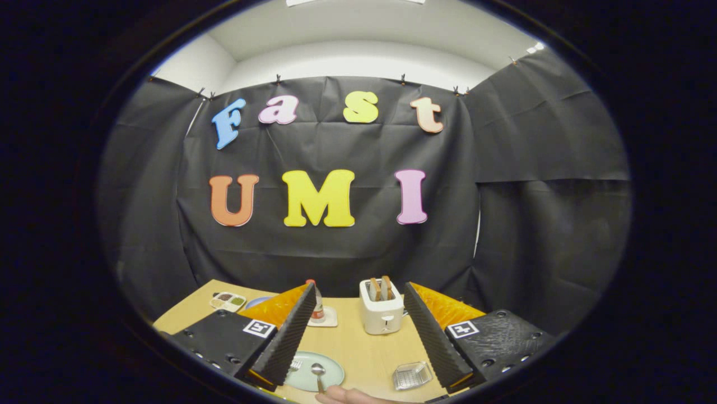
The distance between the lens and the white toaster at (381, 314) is 43.5 cm.
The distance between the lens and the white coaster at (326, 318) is 54.6 cm.
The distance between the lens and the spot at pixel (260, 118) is 80.7 cm.
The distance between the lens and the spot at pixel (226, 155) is 77.1 cm.
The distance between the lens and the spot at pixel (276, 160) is 81.7 cm.
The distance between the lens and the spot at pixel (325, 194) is 84.5 cm.
